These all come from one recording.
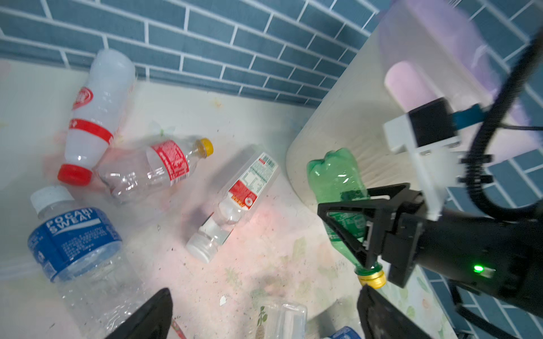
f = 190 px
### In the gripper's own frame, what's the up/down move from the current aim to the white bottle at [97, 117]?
Around 4.4 centimeters up, I think.

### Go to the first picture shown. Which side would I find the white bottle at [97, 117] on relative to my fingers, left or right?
From what I can see, left.

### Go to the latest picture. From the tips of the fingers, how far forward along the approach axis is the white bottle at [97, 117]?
20.7 centimeters ahead.

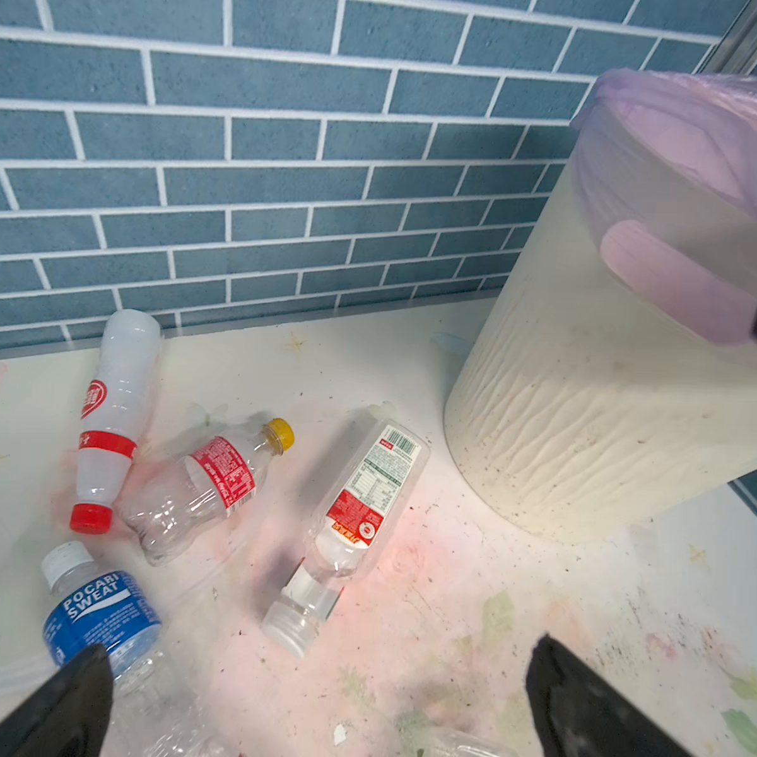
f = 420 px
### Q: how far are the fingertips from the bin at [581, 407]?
28.8 centimeters.

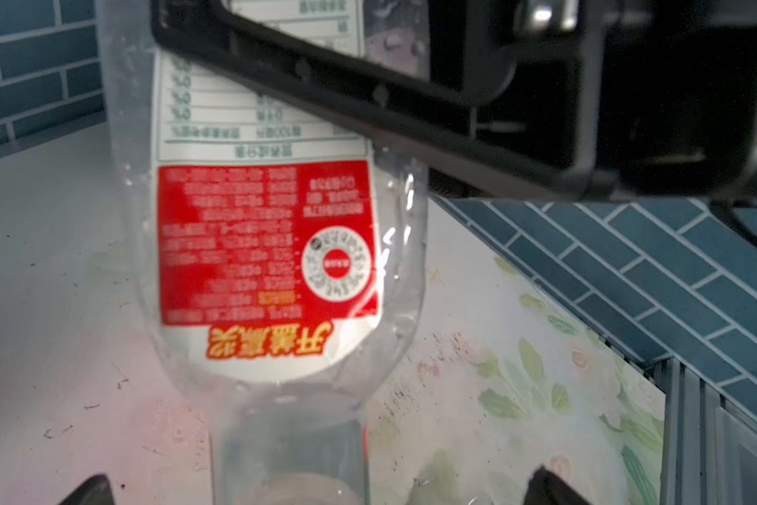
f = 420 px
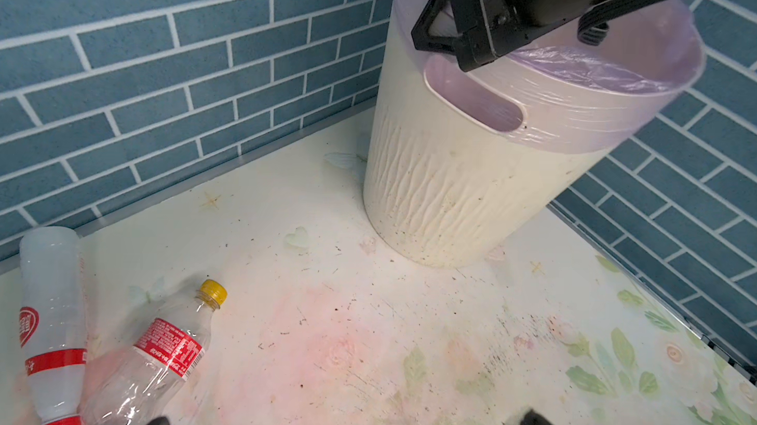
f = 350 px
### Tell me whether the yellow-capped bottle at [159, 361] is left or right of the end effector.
Should be left.

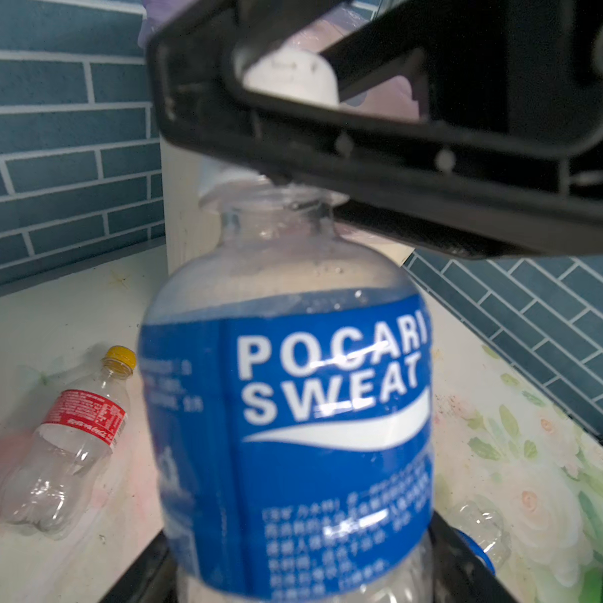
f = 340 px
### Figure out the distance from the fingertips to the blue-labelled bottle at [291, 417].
Approximately 5.2 centimeters.

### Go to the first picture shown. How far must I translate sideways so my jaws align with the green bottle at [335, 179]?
I'd say 8.3 centimeters to the right.

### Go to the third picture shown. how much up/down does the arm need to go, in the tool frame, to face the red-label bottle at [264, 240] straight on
Jog 4.6 centimeters up.

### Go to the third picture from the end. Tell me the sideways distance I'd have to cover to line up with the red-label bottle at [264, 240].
Probably 1.2 centimeters to the left.

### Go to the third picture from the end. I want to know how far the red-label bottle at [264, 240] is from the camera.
Its depth is about 9.2 centimeters.

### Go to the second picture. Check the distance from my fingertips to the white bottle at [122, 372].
approx 35.7 centimeters

